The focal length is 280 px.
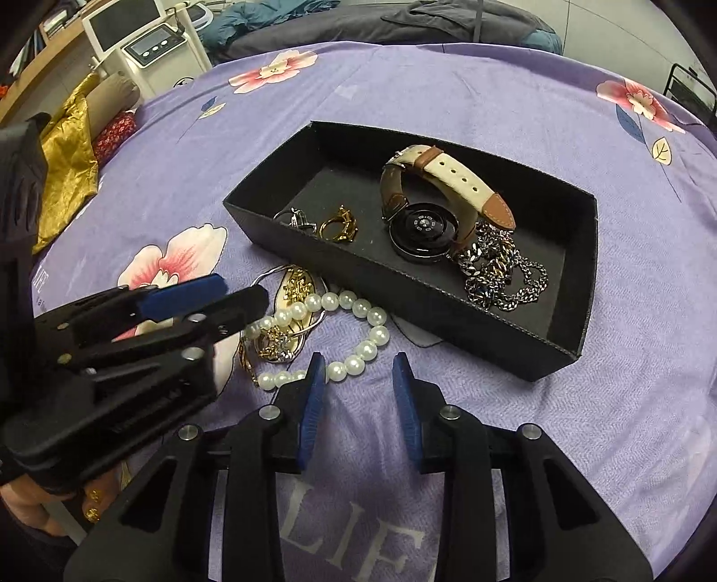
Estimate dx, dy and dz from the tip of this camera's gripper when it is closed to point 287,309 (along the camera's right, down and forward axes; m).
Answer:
(-0.041, -0.025, 0.024)

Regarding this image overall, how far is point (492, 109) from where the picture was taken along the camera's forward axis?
0.208 metres

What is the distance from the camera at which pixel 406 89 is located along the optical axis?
0.250 meters

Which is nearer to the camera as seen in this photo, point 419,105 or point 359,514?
point 359,514

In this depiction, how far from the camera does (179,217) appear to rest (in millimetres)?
212

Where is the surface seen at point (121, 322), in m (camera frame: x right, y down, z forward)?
(-0.125, 0.017, 0.105)

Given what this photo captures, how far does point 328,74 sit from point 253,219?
0.318 metres

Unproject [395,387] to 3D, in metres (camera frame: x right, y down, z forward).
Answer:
(0.017, 0.043, 0.115)

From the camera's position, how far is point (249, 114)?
28.6cm

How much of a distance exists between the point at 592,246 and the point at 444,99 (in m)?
0.224

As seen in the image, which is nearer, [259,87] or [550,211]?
[550,211]

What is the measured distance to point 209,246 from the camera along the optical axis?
7.38 inches

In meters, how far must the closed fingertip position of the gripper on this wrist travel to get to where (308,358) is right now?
0.028

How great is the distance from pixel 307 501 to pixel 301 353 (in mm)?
78

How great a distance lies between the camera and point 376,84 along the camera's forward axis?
0.268m

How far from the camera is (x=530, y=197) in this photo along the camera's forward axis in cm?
12.8

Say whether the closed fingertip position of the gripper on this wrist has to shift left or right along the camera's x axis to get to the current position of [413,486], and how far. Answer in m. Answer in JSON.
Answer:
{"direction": "right", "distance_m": 0.023}

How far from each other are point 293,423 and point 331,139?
18.5 centimetres

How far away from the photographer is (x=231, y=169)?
0.231 m

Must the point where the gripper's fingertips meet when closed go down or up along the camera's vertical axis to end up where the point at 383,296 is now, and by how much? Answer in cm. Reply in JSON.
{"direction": "up", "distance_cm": 3.3}

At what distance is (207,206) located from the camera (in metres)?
0.211

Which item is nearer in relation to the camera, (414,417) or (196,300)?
(414,417)

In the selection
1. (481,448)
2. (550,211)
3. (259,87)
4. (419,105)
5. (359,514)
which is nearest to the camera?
(481,448)

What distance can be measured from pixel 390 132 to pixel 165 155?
339 millimetres

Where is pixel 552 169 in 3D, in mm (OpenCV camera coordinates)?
(153, -94, 161)

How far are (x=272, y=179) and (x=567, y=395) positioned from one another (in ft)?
0.713

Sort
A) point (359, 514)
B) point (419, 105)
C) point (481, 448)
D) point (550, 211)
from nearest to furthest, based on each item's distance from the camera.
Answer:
1. point (481, 448)
2. point (359, 514)
3. point (550, 211)
4. point (419, 105)
